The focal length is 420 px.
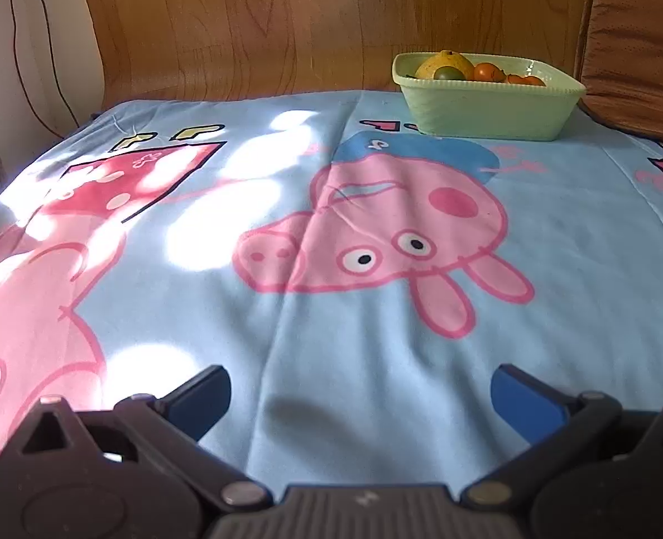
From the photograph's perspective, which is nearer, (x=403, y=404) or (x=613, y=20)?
(x=403, y=404)

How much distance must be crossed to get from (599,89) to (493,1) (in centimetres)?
17.9

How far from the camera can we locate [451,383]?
0.518ft

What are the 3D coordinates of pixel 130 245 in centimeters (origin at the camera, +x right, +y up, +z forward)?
(-13.7, 1.6, 25.9)

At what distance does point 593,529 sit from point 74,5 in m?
0.775

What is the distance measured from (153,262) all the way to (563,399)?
229 mm

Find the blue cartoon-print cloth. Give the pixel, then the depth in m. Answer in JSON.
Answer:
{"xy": [367, 334], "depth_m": 0.182}

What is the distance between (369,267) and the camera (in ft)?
0.703

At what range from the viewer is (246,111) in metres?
0.451

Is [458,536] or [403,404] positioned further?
[403,404]

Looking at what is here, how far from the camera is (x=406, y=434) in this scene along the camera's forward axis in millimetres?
145

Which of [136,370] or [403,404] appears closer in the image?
[403,404]

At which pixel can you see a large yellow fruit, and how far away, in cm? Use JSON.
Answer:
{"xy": [444, 62], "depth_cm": 35.1}

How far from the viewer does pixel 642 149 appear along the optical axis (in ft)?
1.005

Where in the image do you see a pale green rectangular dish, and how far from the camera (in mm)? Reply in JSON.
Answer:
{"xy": [490, 111], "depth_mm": 309}

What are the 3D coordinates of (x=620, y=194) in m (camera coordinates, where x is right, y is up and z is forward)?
(0.209, 0.055, 0.246)

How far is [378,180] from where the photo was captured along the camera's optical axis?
282 millimetres

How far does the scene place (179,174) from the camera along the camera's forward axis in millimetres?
331

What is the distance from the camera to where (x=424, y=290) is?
197 mm

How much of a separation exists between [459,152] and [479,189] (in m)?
0.060
